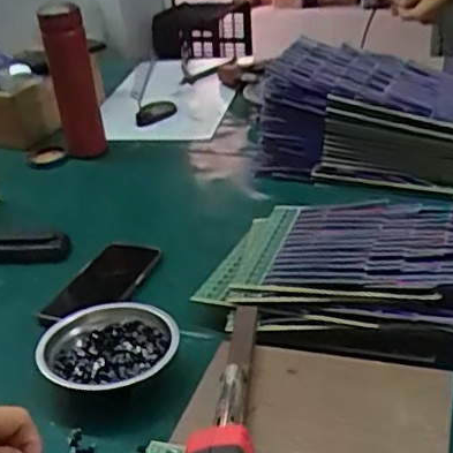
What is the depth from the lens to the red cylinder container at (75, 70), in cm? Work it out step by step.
Edge pixels: (56, 2), (90, 158)
Physical span across the view ≈ 25.3 cm
Span in pixels = sqrt((90 - 56)^2 + (158 - 2)^2) = 160 px
Focal length ≈ 670 px
Distance = focal length * physical span / span in pixels = 670 * 25.3 / 160 = 105.9 cm
